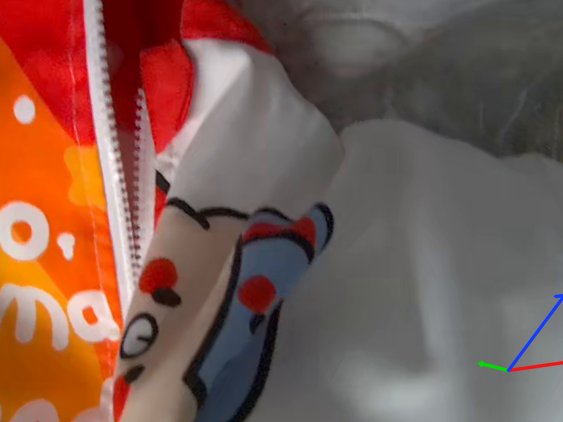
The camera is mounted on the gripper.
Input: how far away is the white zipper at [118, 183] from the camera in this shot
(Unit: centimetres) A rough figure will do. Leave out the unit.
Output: 19
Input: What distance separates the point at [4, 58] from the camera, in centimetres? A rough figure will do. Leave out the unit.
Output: 20
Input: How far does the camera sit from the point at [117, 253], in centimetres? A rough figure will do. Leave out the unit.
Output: 19
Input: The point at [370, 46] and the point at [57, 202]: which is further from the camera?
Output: point at [370, 46]
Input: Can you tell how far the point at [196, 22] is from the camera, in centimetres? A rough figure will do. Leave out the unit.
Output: 20
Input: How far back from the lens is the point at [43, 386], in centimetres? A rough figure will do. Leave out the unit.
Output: 19
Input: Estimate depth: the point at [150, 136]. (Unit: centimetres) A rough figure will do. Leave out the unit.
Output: 19
